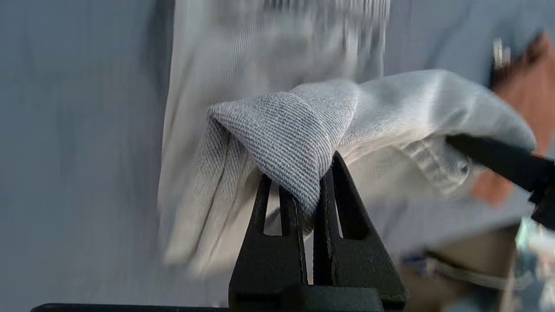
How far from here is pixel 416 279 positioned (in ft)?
4.24

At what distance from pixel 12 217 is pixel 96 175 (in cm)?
5.8

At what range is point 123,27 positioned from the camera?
21.4cm

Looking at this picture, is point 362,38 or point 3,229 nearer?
point 3,229

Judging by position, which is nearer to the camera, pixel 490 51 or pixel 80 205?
pixel 80 205

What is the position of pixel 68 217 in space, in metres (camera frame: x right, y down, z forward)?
(-0.164, 0.045, 0.218)

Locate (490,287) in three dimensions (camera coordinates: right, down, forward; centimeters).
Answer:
(86.0, 51.5, 113.2)

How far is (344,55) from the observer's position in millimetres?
326

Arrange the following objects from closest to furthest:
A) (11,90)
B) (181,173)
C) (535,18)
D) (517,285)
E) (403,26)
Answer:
(11,90) < (181,173) < (403,26) < (535,18) < (517,285)

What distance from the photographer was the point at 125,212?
0.24 m

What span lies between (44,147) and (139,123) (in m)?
0.07

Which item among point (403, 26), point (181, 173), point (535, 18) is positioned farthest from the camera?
point (535, 18)

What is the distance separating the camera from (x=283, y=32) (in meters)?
0.28

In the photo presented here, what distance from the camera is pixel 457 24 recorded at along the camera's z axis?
440 millimetres

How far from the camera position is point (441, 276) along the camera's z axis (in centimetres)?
126.1

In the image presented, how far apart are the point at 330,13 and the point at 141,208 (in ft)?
0.90

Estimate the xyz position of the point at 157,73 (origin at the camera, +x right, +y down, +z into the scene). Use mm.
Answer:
(-101, -73, 235)

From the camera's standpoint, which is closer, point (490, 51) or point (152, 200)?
point (152, 200)

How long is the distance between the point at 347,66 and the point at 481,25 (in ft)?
1.06

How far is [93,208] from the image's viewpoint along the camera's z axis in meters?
0.23

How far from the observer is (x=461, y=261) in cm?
120.0

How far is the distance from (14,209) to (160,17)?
17.9 cm

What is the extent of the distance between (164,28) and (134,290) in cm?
23.8
